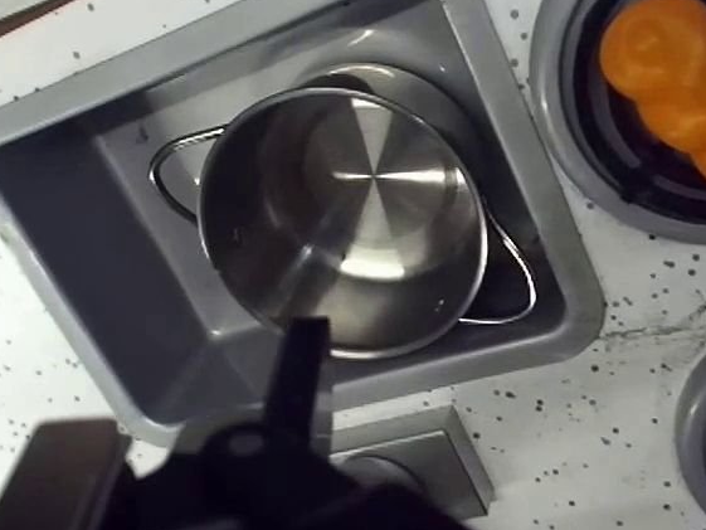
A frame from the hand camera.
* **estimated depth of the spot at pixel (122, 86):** 38.0 cm.
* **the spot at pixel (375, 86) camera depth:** 37.7 cm.
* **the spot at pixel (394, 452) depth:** 41.4 cm.
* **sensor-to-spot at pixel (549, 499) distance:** 42.1 cm.
